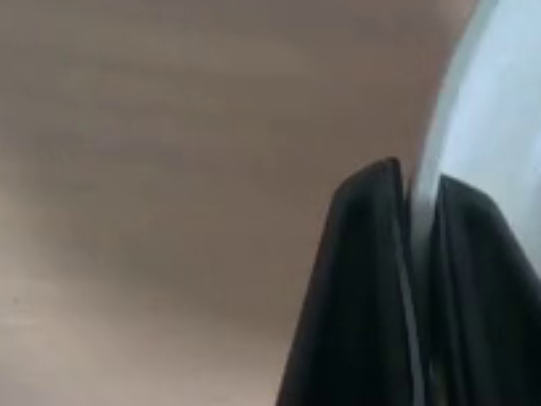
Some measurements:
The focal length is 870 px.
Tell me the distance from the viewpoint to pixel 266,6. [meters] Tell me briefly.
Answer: It's 0.185m away.
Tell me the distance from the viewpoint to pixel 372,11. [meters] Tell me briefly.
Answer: I'd say 0.201m.
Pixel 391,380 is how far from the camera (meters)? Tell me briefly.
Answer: Pixel 391,380 sits about 0.082m away.
